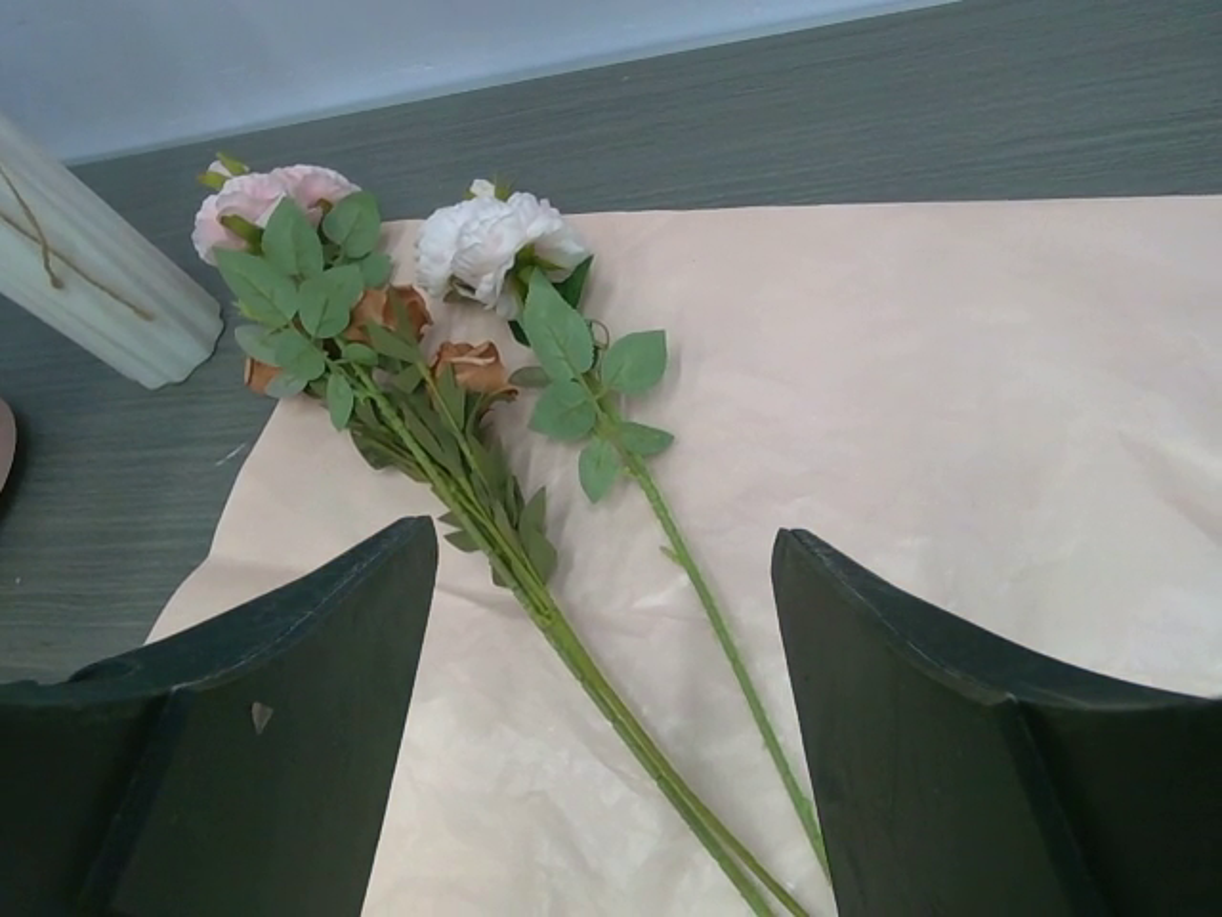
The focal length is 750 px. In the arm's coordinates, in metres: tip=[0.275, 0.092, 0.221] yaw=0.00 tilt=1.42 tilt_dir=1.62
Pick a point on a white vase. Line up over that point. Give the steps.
White vase: at (79, 266)
Where the gripper would land: (740, 735)
Offset right in the picture ≈ -0.353 m
Offset up in the picture ≈ 0.259 m
Picture right, in the arm's axes = (cos(yaw), sin(yaw)) = (cos(0.00), sin(0.00)) = (1.000, 0.000)
Picture up, in the arm's axes = (-sin(yaw), cos(yaw)) = (0.000, 1.000)
Move = offset right * picture right + offset up * picture up = -0.353 * (1.000, 0.000) + 0.259 * (0.000, 1.000) = (-0.353, 0.259) m
Goal = tip + move = (0.275, 0.092) + (-0.353, 0.259) = (-0.078, 0.351) m
Length of the move = sqrt((-0.353)^2 + 0.259^2) = 0.438 m
Lined up already (within 0.02 m)? 0.438 >= 0.02, so no
